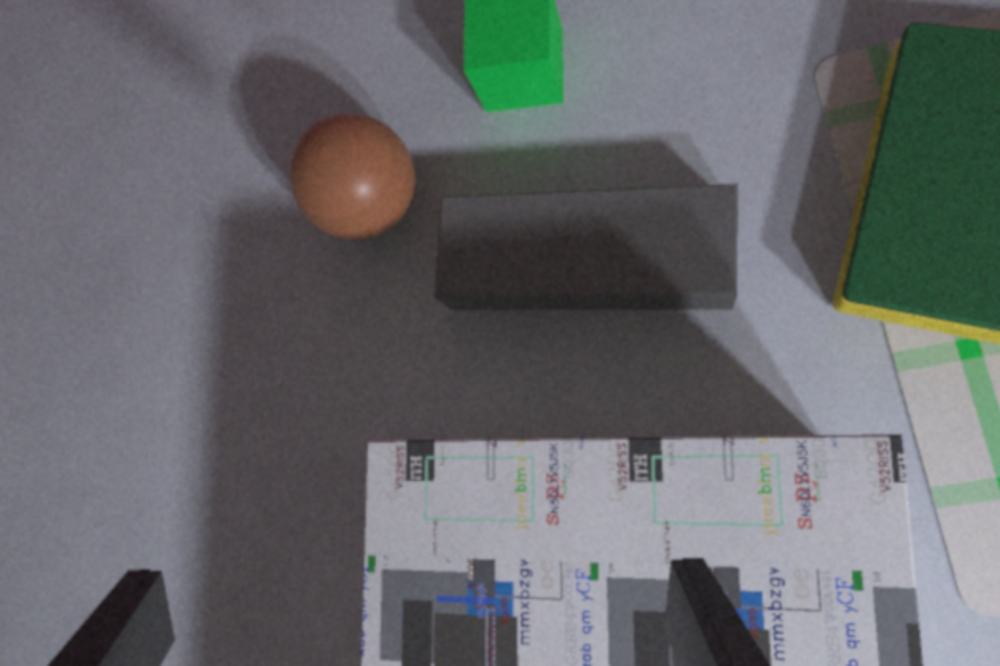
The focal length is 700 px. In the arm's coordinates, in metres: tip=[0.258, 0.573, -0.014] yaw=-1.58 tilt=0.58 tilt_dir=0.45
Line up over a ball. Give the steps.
Ball: pixel (352, 176)
Spot straight below the gripper: (519, 550)
Gap right in the picture ≈ -0.079 m
Gap up in the picture ≈ 0.148 m
Picture right, in the arm's axes = (cos(yaw), sin(yaw)) = (cos(-1.58), sin(-1.58)) = (-0.009, -1.000)
Picture up, in the arm's axes = (-sin(yaw), cos(yaw)) = (1.000, -0.009)
Move = gap right · picture right + gap up · picture up = -0.079 · (-0.009, -1.000) + 0.148 · (1.000, -0.009) = (0.149, 0.078) m
Goal = tip + move = (0.258, 0.573) + (0.149, 0.078) = (0.407, 0.651) m
Length of the move = √(0.149² + 0.078²) = 0.168 m
Already lined up (within 0.02 m)? 0.168 ≥ 0.02, so no
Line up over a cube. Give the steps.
Cube: pixel (515, 45)
Spot straight below the gripper: (519, 550)
Gap right in the picture ≈ -0.010 m
Gap up in the picture ≈ 0.205 m
Picture right, in the arm's axes = (cos(yaw), sin(yaw)) = (cos(-1.58), sin(-1.58)) = (-0.009, -1.000)
Picture up, in the arm's axes = (-sin(yaw), cos(yaw)) = (1.000, -0.009)
Move = gap right · picture right + gap up · picture up = -0.010 · (-0.009, -1.000) + 0.205 · (1.000, -0.009) = (0.205, 0.008) m
Goal = tip + move = (0.258, 0.573) + (0.205, 0.008) = (0.463, 0.581) m
Length of the move = √(0.205² + 0.008²) = 0.205 m
Already lined up (within 0.02 m)? 0.205 ≥ 0.02, so no
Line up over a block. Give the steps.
Block: pixel (589, 250)
Spot straight below the gripper: (519, 550)
Gap right in the picture ≈ 0.017 m
Gap up in the picture ≈ 0.113 m
Picture right, in the arm's axes = (cos(yaw), sin(yaw)) = (cos(-1.58), sin(-1.58)) = (-0.009, -1.000)
Picture up, in the arm's axes = (-sin(yaw), cos(yaw)) = (1.000, -0.009)
Move = gap right · picture right + gap up · picture up = 0.017 · (-0.009, -1.000) + 0.113 · (1.000, -0.009) = (0.113, -0.018) m
Goal = tip + move = (0.258, 0.573) + (0.113, -0.018) = (0.371, 0.555) m
Length of the move = √(0.113² + (-0.018)²) = 0.114 m
Already lined up (within 0.02 m)? 0.114 ≥ 0.02, so no
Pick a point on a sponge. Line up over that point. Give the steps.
Sponge: pixel (981, 184)
Spot straight below the gripper: (519, 550)
Gap right in the picture ≈ 0.163 m
Gap up in the picture ≈ 0.126 m
Picture right, in the arm's axes = (cos(yaw), sin(yaw)) = (cos(-1.58), sin(-1.58)) = (-0.009, -1.000)
Picture up, in the arm's axes = (-sin(yaw), cos(yaw)) = (1.000, -0.009)
Move = gap right · picture right + gap up · picture up = 0.163 · (-0.009, -1.000) + 0.126 · (1.000, -0.009) = (0.125, -0.164) m
Goal = tip + move = (0.258, 0.573) + (0.125, -0.164) = (0.383, 0.409) m
Length of the move = √(0.125² + (-0.164)²) = 0.206 m
Already lined up (within 0.02 m)? 0.206 ≥ 0.02, so no
